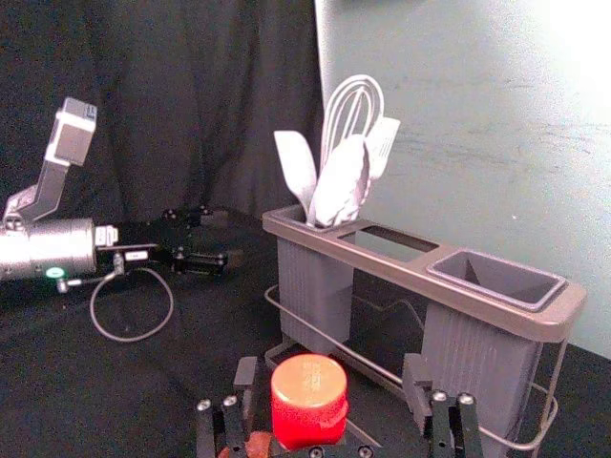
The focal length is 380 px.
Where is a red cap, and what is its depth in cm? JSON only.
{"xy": [308, 382], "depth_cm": 14.4}
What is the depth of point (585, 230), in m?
0.630
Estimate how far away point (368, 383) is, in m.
0.363
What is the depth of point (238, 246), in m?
0.659
